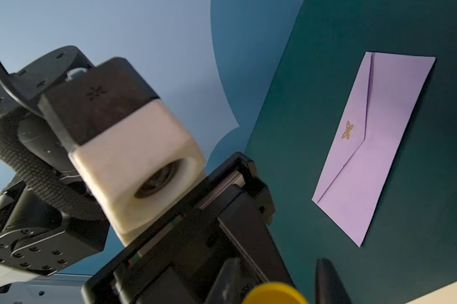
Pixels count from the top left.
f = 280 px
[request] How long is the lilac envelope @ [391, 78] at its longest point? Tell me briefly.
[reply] Around 21.9 cm, longest side.
